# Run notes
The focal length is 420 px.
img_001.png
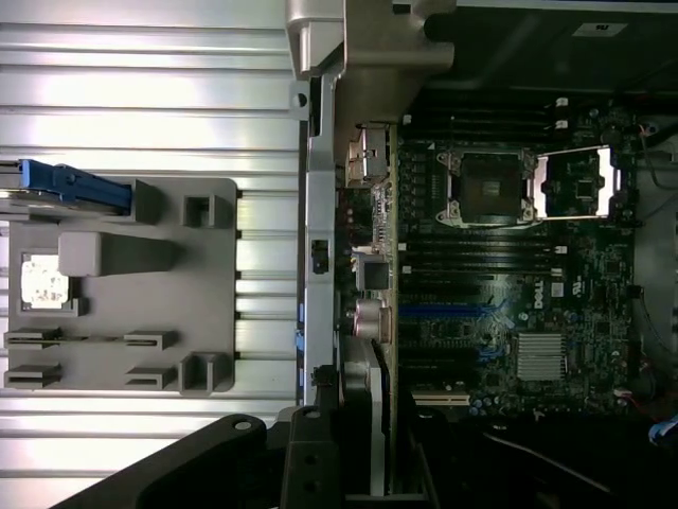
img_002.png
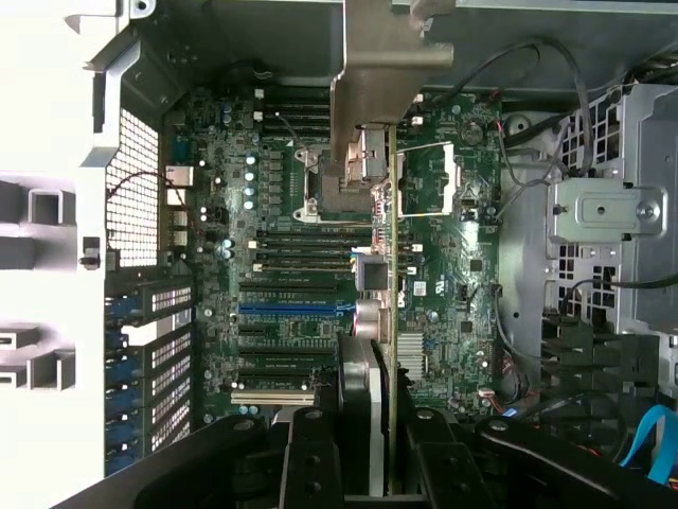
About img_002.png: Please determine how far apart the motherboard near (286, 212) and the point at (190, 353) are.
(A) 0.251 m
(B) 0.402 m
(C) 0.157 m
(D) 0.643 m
(C)
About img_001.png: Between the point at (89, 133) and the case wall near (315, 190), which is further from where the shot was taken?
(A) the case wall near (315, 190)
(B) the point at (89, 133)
(B)
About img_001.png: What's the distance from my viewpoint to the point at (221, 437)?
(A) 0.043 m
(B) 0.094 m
(B)
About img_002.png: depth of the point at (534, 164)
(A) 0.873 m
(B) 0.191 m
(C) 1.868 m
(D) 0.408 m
(D)
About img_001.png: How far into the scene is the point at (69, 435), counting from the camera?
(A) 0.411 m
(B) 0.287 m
(A)
